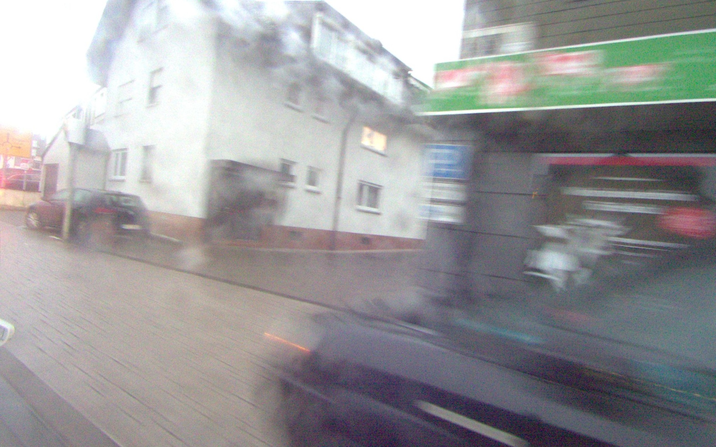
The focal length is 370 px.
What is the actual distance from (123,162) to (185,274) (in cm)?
1307

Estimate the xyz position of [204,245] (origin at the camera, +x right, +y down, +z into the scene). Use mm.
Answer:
(-4739, 355, 11268)

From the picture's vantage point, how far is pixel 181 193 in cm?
1214

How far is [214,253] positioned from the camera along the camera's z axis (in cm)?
1047

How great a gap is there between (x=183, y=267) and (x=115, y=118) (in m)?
12.4

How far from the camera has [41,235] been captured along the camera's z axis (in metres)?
10.5

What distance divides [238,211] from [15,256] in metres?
5.91

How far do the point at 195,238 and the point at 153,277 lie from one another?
476cm

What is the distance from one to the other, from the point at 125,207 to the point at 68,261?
141 inches

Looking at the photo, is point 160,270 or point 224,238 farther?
point 224,238

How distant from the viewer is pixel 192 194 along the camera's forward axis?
1163cm

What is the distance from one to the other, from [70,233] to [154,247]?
195cm

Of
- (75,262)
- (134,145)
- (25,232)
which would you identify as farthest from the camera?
(134,145)

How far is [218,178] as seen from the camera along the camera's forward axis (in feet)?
37.8

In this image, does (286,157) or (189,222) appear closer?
(189,222)

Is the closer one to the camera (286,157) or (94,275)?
(94,275)

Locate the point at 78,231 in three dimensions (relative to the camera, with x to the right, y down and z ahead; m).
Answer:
(-7.76, -0.05, 10.16)

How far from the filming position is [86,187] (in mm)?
16347

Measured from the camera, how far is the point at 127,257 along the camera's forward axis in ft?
27.9

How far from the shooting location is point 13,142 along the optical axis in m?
17.7

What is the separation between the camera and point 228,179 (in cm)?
1196

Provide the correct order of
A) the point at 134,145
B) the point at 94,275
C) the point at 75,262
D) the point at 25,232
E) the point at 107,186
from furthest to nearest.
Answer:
the point at 107,186 > the point at 134,145 > the point at 25,232 > the point at 75,262 > the point at 94,275

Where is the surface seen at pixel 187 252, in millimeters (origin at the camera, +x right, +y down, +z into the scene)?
(-4772, 499, 10204)
